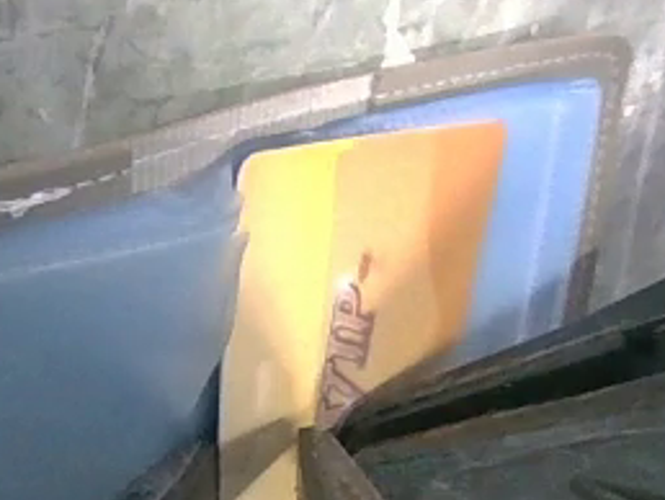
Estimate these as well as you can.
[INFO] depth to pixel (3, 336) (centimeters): 10.9
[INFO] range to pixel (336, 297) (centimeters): 14.6
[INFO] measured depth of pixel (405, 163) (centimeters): 14.7
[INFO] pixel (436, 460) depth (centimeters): 14.1
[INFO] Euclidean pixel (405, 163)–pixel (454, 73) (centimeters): 2.2
